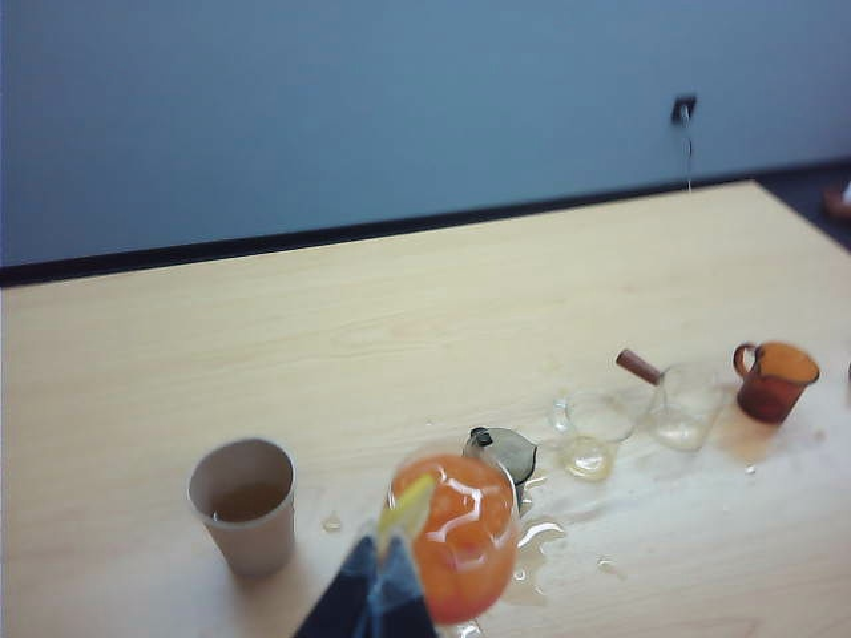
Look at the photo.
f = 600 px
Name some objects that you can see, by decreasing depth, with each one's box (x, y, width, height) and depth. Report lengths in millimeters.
1. clear glass cup: [644, 364, 81, 87], 624 mm
2. clear glass cup: [552, 391, 84, 90], 597 mm
3. brown glass mug: [733, 342, 86, 82], 595 mm
4. beige cup: [187, 439, 108, 138], 476 mm

